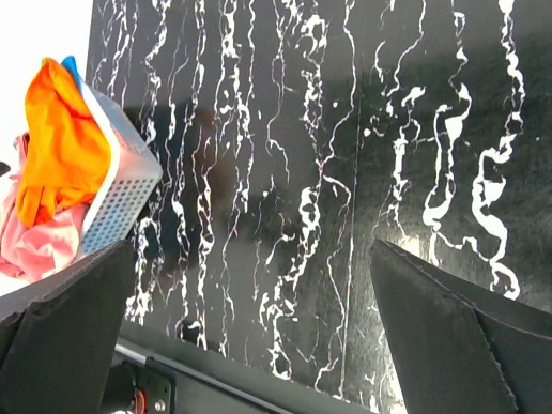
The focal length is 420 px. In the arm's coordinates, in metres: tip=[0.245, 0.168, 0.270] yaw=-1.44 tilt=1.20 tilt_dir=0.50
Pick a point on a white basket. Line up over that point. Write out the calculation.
White basket: pixel (135, 172)
Spot straight below the gripper: (467, 261)
Error right in the picture ~ -0.372 m
Error up in the picture ~ 0.123 m
Picture right, in the arm's axes = (cos(yaw), sin(yaw)) = (cos(-1.44), sin(-1.44)) = (0.130, -0.991)
Picture up, in the arm's axes = (-sin(yaw), cos(yaw)) = (0.991, 0.130)
Move = error right * picture right + error up * picture up = -0.372 * (0.130, -0.991) + 0.123 * (0.991, 0.130) = (0.074, 0.385) m
Target = tip + move = (0.245, 0.168) + (0.074, 0.385) = (0.319, 0.553) m
Length of the move = sqrt(0.074**2 + 0.385**2) = 0.392 m
Lined up to begin with (within 0.02 m)? 0.392 >= 0.02, so no
